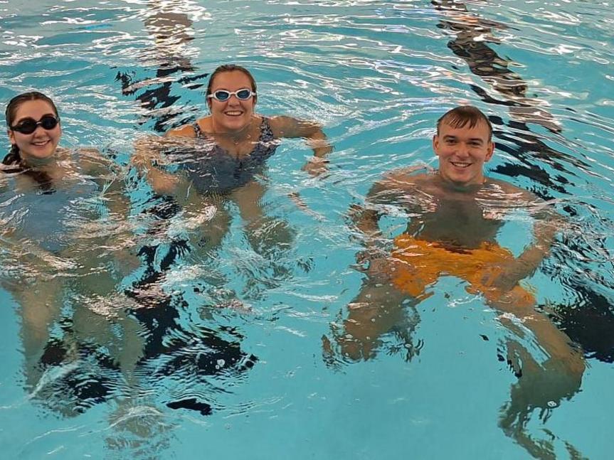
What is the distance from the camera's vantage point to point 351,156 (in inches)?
215

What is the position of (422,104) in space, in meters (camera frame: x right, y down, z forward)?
(0.98, -1.07, 6.46)

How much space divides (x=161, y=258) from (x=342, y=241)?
3.37ft

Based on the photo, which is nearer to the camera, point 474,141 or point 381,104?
point 474,141

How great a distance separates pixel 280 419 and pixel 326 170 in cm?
226

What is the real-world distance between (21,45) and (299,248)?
4.98 m

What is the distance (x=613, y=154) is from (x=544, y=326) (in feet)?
8.19

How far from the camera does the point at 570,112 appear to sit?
6.46m

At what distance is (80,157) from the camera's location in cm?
479

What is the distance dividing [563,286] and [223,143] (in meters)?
2.39

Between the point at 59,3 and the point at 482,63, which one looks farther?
the point at 59,3

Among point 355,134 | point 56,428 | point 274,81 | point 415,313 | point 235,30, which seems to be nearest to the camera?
point 56,428

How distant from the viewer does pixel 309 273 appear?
4.08m

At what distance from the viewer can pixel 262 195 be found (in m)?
4.73

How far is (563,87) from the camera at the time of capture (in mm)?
7039

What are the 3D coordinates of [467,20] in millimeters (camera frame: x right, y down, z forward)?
(1884, -2463, 8907)

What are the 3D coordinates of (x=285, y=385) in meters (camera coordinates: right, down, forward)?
(-0.10, 0.71, 3.42)

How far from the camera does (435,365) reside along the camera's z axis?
3.56m

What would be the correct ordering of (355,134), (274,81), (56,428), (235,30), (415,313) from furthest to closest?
(235,30), (274,81), (355,134), (415,313), (56,428)

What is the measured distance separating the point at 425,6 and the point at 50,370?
7.29 m

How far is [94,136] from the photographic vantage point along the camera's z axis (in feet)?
18.8

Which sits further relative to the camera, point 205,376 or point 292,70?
point 292,70

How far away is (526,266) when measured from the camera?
3962mm
